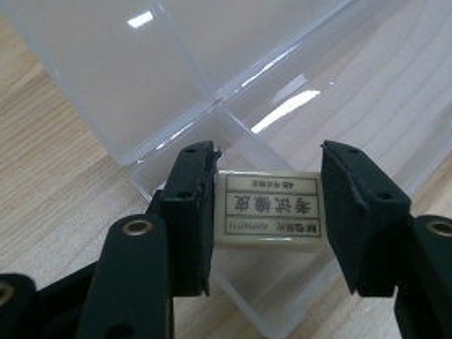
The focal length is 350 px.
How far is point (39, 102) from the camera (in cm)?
15.7
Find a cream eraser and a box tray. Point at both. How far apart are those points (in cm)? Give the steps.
Cream eraser: at (268, 218), depth ≈ 9.8 cm
Box tray: at (407, 78), depth ≈ 16.4 cm
Gap in the image plane ≈ 8.9 cm
Depth gap = 16.4 - 9.8 = 6.6 cm
Distance = √(gap in the image plane² + depth gap²) = √(8.9² + 6.6²) = 11.1 cm
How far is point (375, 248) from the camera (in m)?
0.075
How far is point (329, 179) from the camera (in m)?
0.097
